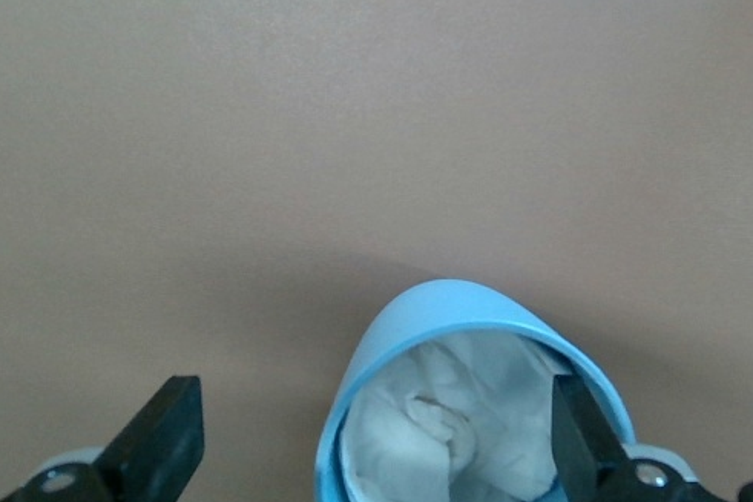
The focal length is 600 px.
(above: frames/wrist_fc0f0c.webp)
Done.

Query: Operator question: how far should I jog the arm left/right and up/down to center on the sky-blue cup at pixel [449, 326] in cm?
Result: right 2.0; up 1.5
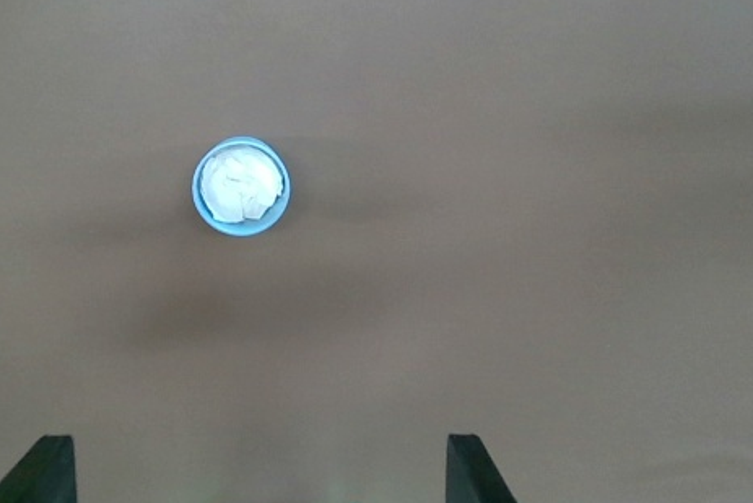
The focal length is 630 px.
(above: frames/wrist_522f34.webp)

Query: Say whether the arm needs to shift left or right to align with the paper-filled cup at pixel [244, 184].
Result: left
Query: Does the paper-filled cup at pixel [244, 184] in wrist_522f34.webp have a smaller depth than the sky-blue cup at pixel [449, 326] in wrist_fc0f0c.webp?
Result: No.
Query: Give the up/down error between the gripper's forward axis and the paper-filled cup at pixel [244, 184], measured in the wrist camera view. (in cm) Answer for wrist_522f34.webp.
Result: up 5.1
